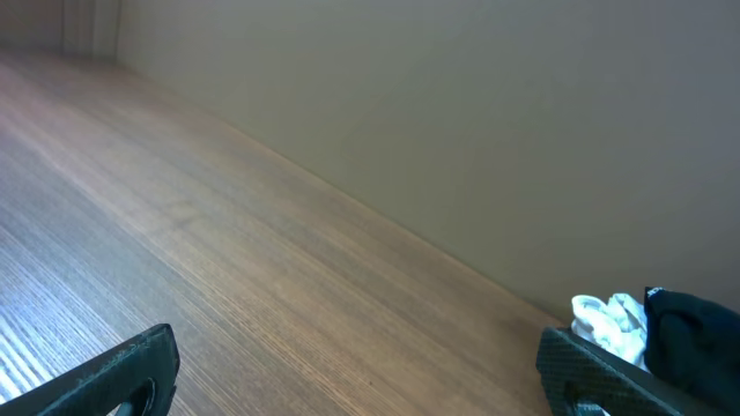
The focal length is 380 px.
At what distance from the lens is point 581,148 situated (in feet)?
1.668

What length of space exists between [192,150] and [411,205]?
1.235 ft

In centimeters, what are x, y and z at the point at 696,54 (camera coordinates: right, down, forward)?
(38.2, -17.6, 43.0)

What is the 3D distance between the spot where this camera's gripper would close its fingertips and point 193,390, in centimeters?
23.5

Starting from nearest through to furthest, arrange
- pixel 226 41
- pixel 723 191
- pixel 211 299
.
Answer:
pixel 211 299, pixel 723 191, pixel 226 41

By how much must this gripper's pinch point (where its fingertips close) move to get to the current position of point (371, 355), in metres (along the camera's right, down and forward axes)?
(0.005, 0.110, 0.271)

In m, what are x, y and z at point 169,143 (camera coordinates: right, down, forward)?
(-0.321, -0.103, 0.608)

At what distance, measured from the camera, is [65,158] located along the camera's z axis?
461 mm

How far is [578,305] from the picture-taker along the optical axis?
0.431m

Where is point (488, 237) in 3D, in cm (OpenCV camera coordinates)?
(19.5, 4.8, 59.9)

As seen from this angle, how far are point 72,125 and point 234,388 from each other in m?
0.491

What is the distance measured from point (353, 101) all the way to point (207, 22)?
0.376 m

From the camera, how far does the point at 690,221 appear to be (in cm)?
46.9

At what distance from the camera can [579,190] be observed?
0.521m

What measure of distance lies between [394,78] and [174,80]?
21.53 inches

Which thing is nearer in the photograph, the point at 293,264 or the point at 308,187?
the point at 293,264

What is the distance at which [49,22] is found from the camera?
2.589 ft

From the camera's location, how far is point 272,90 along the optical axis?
0.728 metres

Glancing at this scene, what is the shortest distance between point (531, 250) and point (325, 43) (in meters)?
0.484

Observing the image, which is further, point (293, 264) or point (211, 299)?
point (293, 264)

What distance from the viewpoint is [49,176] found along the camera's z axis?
0.420m

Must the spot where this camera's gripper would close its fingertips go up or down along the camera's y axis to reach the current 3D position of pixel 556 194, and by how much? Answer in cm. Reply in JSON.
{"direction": "up", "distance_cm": 5.3}

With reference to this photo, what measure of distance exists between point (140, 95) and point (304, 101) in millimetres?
352

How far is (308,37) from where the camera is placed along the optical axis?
664 millimetres

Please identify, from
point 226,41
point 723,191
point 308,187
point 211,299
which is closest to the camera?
point 211,299

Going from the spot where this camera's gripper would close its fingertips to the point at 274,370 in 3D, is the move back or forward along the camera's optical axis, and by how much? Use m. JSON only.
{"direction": "forward", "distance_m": 0.214}

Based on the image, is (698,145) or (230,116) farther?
(230,116)
